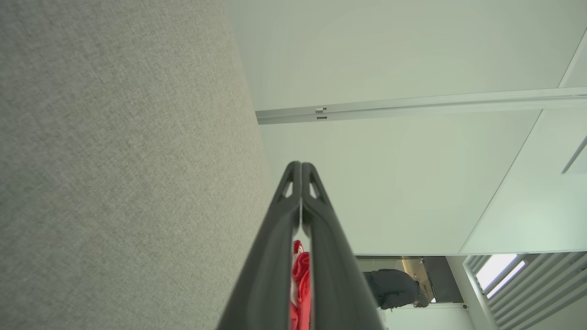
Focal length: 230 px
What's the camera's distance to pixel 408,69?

Around 63.9 cm.

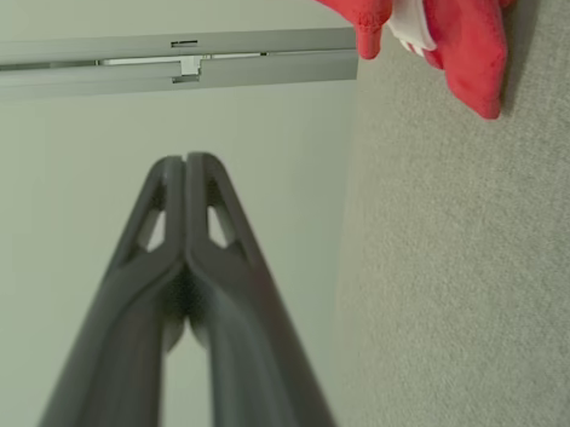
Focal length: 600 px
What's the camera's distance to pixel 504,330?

Around 23.1 cm.

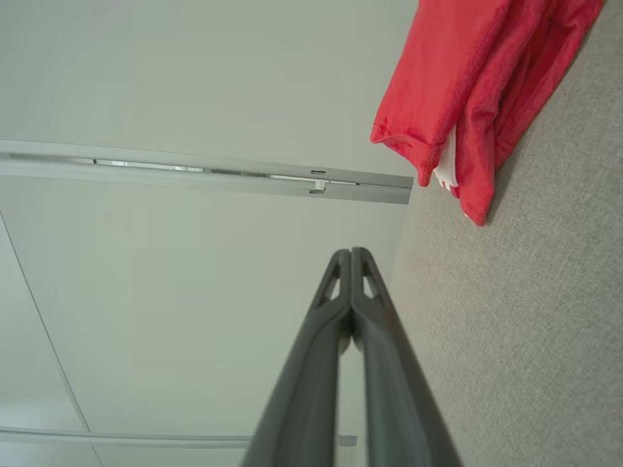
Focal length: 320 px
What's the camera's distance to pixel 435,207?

Around 26.3 cm.

